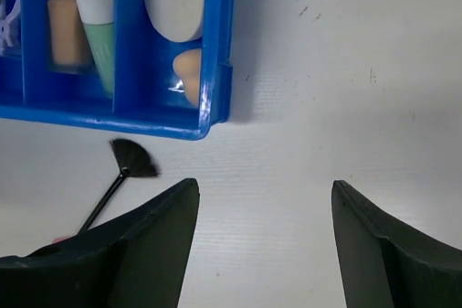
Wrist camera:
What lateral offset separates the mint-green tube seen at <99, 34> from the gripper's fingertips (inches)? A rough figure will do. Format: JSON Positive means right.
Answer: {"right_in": -6}
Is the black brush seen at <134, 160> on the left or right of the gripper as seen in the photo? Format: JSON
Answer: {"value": "left"}
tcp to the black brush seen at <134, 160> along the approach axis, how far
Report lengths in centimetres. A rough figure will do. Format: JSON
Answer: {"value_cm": 14}
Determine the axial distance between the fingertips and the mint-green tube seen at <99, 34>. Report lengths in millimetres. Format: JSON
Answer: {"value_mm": 175}
